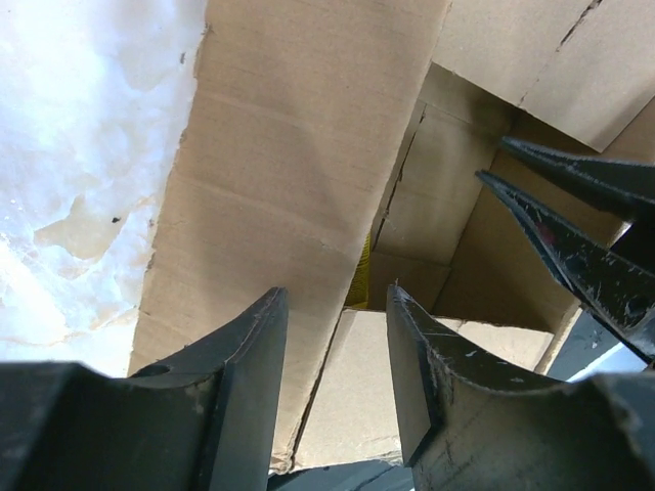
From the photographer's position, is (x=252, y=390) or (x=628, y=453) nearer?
(x=628, y=453)

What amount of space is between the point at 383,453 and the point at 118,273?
171mm

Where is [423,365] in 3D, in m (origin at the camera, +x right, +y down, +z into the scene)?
(0.019, 0.026, 0.085)

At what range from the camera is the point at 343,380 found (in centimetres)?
17.6

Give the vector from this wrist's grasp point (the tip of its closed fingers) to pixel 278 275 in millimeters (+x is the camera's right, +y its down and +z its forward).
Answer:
(-21, -8, 2)

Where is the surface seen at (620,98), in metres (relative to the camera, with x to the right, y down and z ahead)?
(0.152, -0.078, 0.209)

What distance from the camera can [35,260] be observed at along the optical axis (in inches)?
7.64

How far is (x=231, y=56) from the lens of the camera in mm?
134

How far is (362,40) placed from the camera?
0.421ft

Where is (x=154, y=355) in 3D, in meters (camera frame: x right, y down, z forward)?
(-0.076, 0.047, 0.170)

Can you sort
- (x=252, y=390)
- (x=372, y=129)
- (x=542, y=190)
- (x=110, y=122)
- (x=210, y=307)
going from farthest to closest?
1. (x=542, y=190)
2. (x=110, y=122)
3. (x=210, y=307)
4. (x=372, y=129)
5. (x=252, y=390)

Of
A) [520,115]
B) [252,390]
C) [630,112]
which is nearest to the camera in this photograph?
[252,390]

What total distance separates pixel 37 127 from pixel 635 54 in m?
0.28

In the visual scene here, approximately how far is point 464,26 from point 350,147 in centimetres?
7.6

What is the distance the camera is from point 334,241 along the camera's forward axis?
14.5 centimetres

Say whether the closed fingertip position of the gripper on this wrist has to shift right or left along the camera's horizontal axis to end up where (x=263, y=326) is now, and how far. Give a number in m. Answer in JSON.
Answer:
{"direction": "left", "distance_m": 0.019}

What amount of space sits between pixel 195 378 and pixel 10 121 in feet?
0.57

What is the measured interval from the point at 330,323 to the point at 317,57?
0.10 metres

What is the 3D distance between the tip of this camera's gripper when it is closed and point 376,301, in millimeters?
152

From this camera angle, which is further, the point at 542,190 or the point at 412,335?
the point at 542,190

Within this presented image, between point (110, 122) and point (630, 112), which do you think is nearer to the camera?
point (110, 122)

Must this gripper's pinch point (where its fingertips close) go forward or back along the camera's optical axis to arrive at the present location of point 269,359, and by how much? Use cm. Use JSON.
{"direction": "back", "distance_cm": 3.6}

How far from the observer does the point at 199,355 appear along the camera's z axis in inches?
3.31

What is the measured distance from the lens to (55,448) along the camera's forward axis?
3.4cm

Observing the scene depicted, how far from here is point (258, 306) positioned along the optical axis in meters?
0.12

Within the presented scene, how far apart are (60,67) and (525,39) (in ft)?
0.66

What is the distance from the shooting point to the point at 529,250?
0.850 feet
